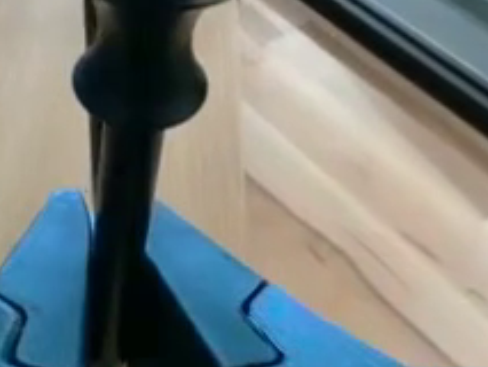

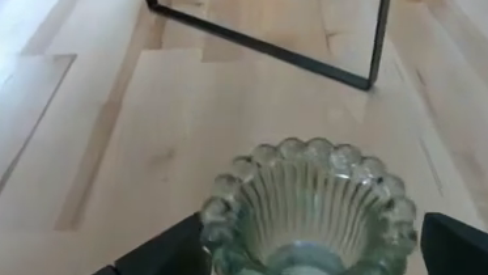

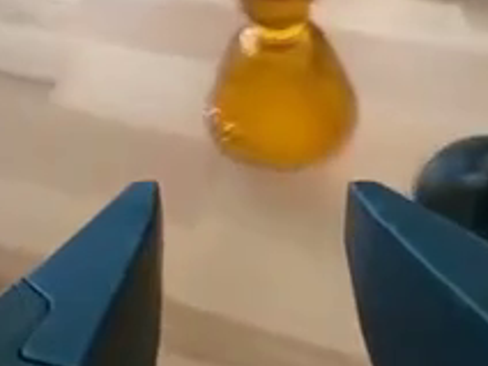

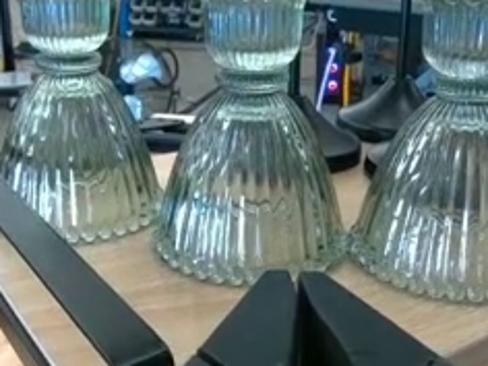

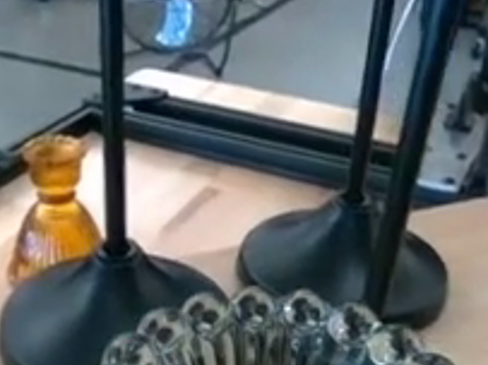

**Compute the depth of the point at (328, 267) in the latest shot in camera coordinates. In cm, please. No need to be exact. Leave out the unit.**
25

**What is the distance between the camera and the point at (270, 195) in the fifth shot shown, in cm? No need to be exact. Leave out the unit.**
65

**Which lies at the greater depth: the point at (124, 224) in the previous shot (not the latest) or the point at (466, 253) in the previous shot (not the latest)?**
point at (124, 224) in the previous shot (not the latest)

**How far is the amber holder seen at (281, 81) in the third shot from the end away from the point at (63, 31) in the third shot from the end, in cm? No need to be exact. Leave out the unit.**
15

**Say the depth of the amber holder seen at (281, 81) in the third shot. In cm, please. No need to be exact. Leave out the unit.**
31

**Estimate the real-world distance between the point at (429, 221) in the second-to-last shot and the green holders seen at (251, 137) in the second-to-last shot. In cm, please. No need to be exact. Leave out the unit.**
6

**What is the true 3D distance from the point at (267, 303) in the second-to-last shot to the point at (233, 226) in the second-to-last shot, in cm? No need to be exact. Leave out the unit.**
11

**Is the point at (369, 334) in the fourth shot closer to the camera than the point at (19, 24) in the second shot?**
Yes.

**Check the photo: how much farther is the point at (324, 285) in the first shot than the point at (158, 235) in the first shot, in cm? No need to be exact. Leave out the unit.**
33

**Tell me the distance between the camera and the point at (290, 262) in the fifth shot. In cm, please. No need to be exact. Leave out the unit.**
25

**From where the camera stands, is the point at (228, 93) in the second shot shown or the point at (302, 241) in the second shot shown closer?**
point at (302, 241) in the second shot shown

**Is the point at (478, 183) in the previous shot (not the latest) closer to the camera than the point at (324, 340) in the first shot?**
No.

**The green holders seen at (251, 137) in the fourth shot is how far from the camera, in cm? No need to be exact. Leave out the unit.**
20

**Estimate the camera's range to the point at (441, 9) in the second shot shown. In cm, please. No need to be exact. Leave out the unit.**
38

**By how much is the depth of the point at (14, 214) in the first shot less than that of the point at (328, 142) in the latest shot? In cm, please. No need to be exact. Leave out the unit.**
47

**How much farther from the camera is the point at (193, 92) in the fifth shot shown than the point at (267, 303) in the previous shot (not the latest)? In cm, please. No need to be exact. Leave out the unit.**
74

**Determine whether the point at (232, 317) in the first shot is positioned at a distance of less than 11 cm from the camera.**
Yes.

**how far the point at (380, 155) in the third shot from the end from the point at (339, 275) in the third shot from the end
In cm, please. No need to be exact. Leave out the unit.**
6

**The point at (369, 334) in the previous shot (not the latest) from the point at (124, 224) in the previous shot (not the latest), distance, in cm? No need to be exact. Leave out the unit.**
15

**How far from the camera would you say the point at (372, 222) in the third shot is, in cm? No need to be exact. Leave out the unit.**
10

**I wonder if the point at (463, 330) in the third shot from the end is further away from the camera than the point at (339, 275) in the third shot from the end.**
No.

